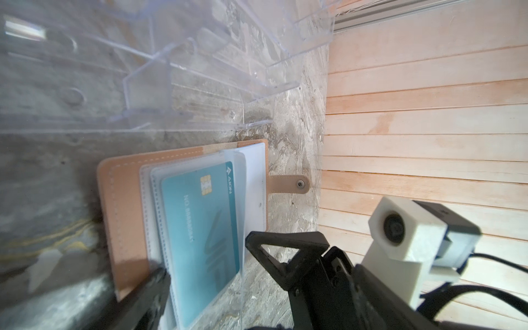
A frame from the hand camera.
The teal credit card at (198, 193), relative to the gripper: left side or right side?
left
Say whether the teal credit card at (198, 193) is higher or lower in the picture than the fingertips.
higher
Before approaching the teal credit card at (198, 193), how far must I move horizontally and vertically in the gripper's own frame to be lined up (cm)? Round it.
left 4cm, up 3cm
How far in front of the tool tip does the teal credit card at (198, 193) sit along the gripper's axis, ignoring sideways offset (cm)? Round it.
3cm
